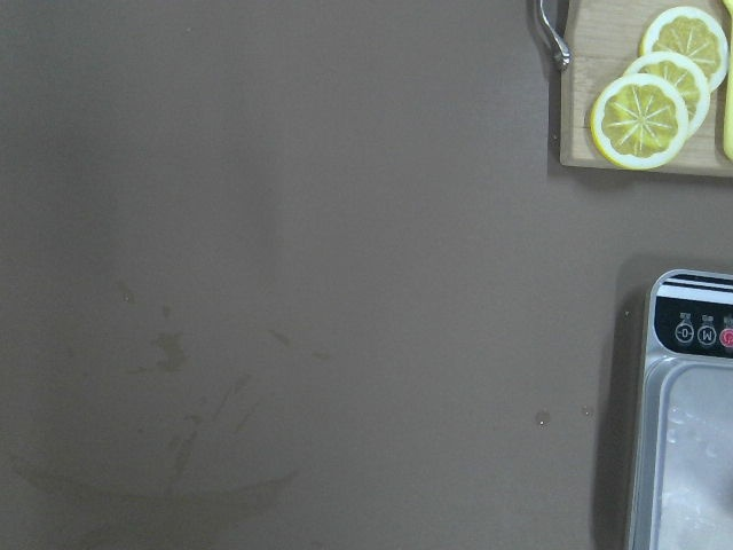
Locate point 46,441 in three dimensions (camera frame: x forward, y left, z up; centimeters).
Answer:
(31.0, 18.7, -9.5)

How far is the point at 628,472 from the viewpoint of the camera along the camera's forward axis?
1.098ft

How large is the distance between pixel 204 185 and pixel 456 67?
0.571 ft

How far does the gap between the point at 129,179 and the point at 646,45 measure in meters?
0.32

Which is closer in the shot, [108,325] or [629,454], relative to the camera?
[108,325]

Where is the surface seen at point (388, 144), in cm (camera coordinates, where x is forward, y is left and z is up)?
(33.3, -1.4, 8.3)

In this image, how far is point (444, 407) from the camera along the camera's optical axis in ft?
1.08

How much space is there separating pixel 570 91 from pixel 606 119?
28mm

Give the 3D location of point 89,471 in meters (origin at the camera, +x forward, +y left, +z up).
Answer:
(0.311, 0.162, -0.113)

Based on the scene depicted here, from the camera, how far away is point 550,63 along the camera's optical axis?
34.3 cm

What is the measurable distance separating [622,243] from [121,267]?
0.31 metres

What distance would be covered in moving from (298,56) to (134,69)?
99 millimetres

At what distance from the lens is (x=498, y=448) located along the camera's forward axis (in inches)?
13.04

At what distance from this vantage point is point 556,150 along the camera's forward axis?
341mm

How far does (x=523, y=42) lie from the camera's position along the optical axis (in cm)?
34.2

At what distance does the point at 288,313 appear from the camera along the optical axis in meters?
0.32

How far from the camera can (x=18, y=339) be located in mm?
311

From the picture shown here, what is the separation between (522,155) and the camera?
0.34 meters

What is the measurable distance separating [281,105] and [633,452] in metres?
0.30

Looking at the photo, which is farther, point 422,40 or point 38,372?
point 422,40
